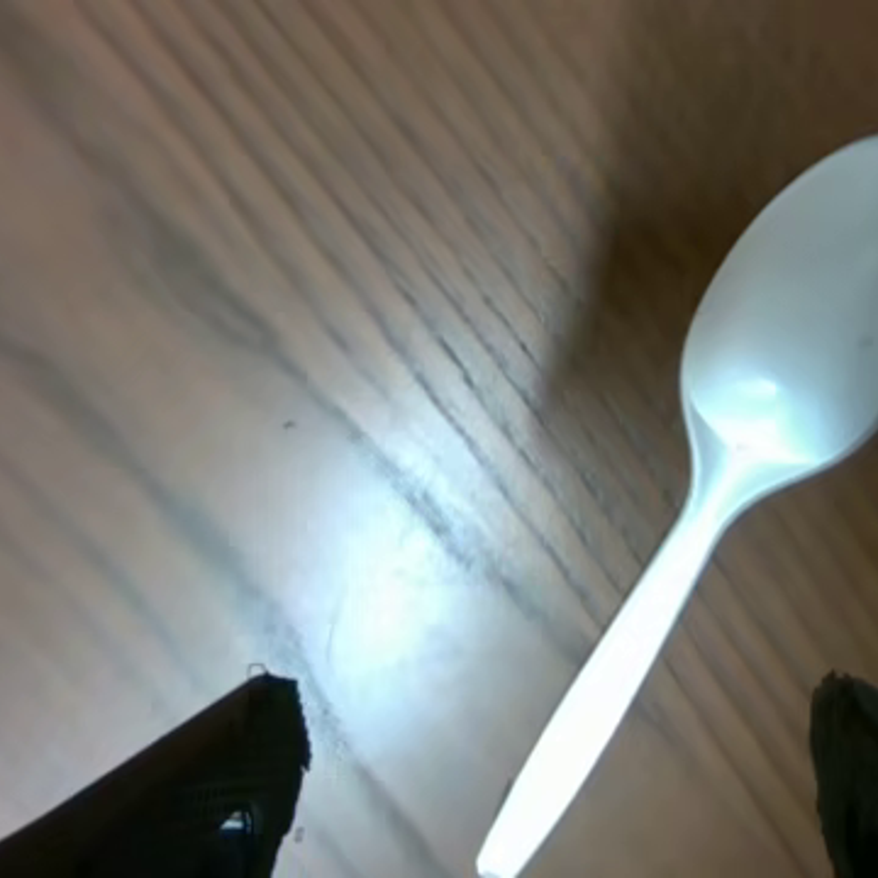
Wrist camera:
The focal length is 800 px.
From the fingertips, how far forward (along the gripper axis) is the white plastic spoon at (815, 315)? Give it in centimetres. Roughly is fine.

6 cm

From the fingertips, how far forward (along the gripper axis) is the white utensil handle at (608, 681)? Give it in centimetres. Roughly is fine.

5 cm

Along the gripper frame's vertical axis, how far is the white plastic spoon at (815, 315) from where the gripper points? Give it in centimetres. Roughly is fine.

up by 3 cm

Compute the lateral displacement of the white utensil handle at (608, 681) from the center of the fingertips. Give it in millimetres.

right by 13 mm

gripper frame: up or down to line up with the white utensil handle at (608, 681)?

down

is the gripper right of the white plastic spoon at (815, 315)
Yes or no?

no

